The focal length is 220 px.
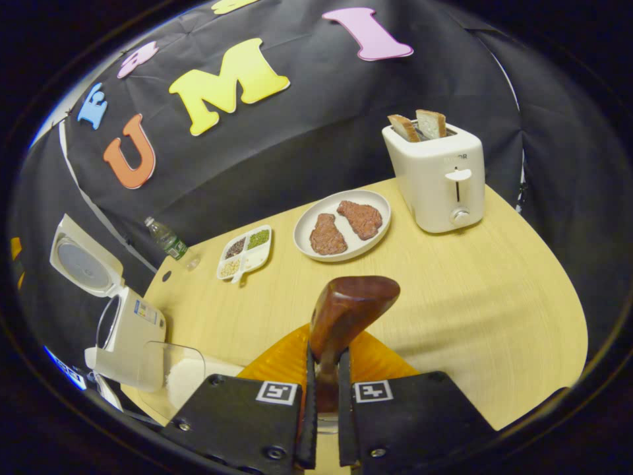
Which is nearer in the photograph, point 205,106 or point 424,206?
point 424,206

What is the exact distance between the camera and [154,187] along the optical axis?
63.9cm

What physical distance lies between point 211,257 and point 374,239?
1.637 feet

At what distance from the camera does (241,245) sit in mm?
544

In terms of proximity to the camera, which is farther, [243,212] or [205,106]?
[243,212]

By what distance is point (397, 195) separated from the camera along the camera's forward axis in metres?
0.443

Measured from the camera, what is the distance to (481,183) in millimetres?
223

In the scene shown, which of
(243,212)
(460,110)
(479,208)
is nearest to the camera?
(479,208)

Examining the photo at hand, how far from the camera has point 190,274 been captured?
0.591 m

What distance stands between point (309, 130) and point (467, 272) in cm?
54.3

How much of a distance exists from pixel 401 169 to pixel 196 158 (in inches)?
25.14

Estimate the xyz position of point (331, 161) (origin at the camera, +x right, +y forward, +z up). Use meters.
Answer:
(0.042, 0.587, 0.255)

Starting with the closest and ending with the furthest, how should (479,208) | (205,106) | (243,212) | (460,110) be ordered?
(479,208) < (460,110) < (205,106) < (243,212)

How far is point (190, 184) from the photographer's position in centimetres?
64.4

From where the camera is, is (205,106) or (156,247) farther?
(156,247)

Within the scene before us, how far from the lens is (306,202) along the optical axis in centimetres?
68.5

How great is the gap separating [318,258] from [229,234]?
16.76 inches

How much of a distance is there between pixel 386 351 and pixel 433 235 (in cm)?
28.3

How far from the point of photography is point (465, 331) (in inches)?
7.20

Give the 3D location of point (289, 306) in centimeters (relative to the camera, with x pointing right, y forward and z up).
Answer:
(-4.7, 33.8, -13.1)

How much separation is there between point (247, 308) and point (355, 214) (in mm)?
301

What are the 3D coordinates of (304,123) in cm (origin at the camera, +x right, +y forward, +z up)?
(-3.5, 51.6, 36.2)

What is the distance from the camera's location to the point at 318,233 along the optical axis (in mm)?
433
